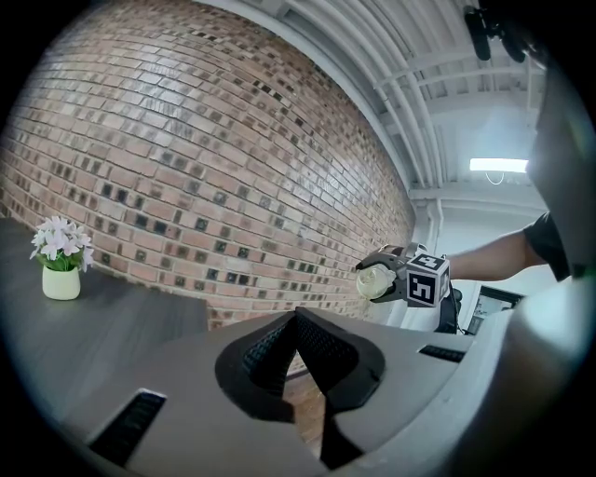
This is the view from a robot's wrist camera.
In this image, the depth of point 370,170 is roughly 43 inches.
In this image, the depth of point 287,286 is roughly 29 inches.
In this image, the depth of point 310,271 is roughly 32 inches.
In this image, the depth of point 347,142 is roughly 35 inches.
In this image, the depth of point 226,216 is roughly 21 inches.
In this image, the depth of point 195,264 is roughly 19 inches.
